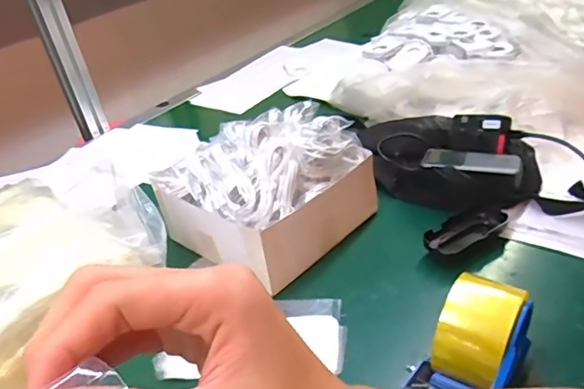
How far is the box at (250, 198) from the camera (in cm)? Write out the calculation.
Opposite edges: (179, 243), (348, 122)
Physical size ~ 26.4 cm
Apparent size = sqrt((348 - 179)**2 + (243 - 122)**2) = 208 px
Focal length ~ 520 px
Distance = focal length * physical size / apparent size = 520 * 26.4 / 208 = 66.0 cm
